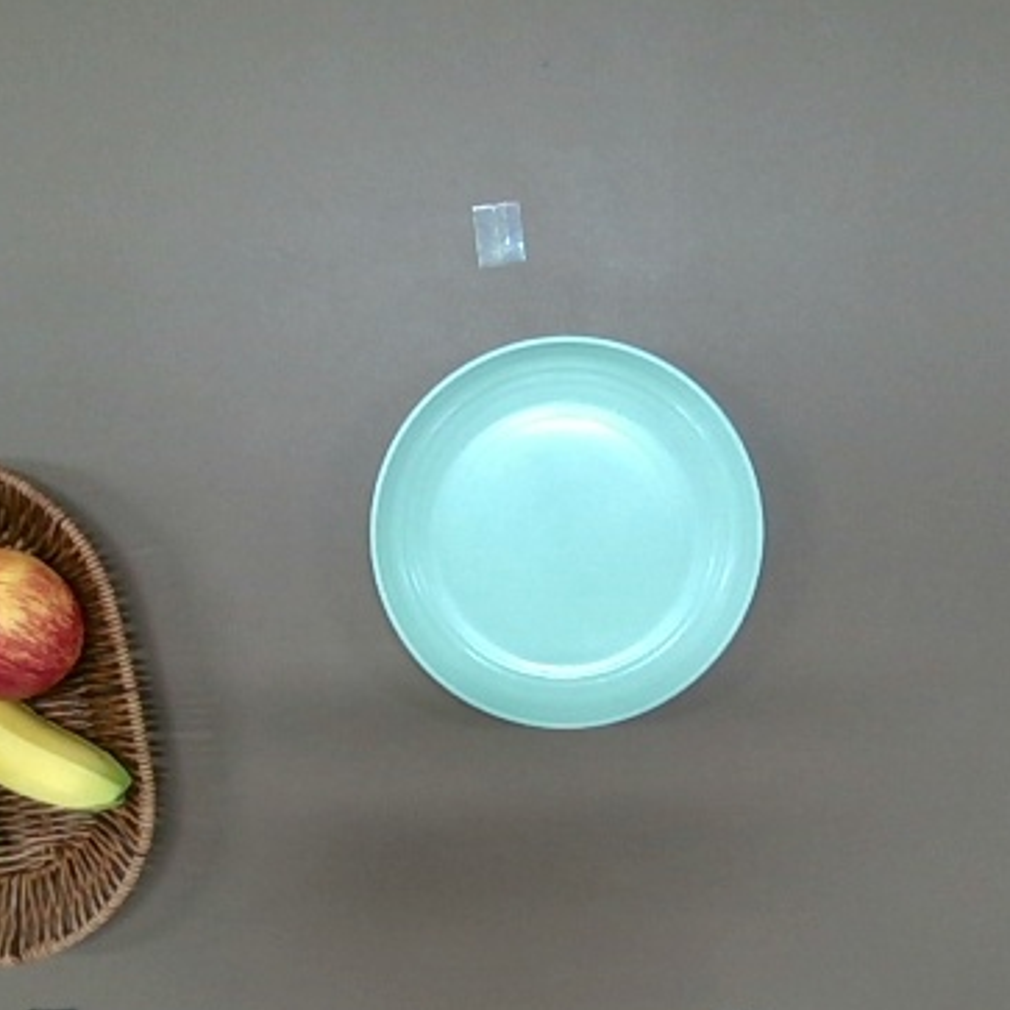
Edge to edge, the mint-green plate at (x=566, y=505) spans 19.7 cm.
